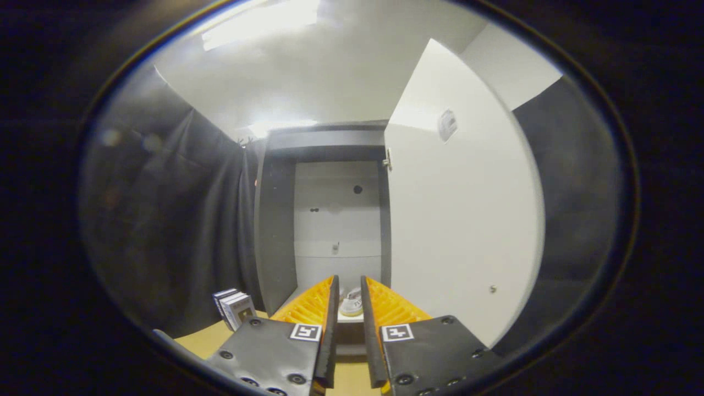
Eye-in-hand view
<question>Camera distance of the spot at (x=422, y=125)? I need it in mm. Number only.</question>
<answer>244</answer>
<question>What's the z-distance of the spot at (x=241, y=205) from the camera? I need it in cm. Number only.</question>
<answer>100.9</answer>
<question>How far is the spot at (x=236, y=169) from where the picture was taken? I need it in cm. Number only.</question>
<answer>99.7</answer>
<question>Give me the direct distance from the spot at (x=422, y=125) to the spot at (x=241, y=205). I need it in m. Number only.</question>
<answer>1.158</answer>
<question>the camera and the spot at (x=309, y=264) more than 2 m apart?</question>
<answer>No.</answer>
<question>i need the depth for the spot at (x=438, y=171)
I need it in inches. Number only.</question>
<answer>8.6</answer>
